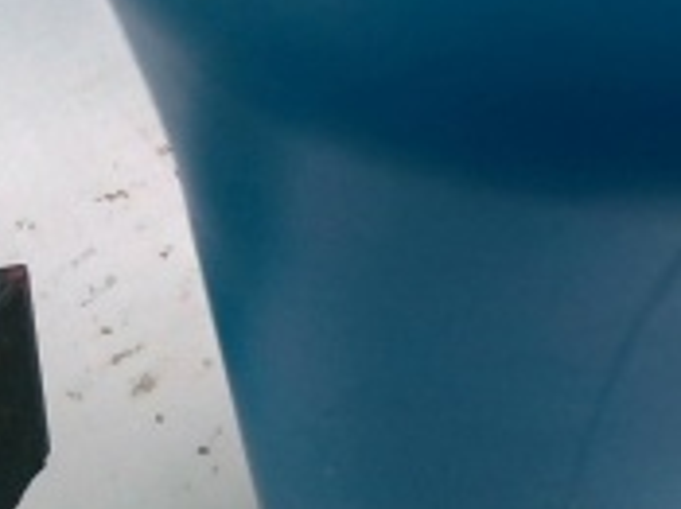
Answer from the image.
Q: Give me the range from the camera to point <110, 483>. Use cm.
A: Around 18.2 centimeters.
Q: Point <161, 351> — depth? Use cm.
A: Around 20.3 centimeters.
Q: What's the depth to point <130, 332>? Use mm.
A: Around 207 millimeters.
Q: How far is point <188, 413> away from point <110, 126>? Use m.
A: Around 0.105 meters.
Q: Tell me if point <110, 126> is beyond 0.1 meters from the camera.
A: Yes.
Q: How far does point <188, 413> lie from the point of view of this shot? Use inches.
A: Around 7.6 inches.
